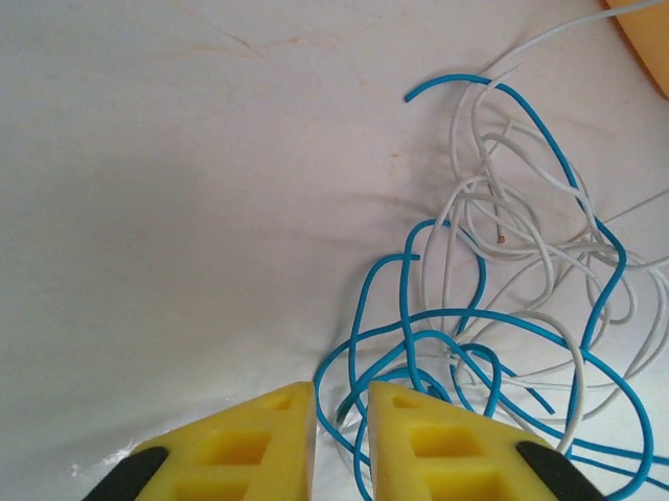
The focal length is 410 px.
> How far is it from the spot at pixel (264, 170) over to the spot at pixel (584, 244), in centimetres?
Around 12.8cm.
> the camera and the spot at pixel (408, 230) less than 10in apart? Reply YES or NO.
YES
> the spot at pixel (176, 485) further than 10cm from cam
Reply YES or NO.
NO
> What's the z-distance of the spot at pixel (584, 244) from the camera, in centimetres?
15.9cm or so.
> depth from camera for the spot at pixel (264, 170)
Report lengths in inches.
It's about 4.2in away.
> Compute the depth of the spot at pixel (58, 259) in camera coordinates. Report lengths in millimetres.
Maybe 89mm.
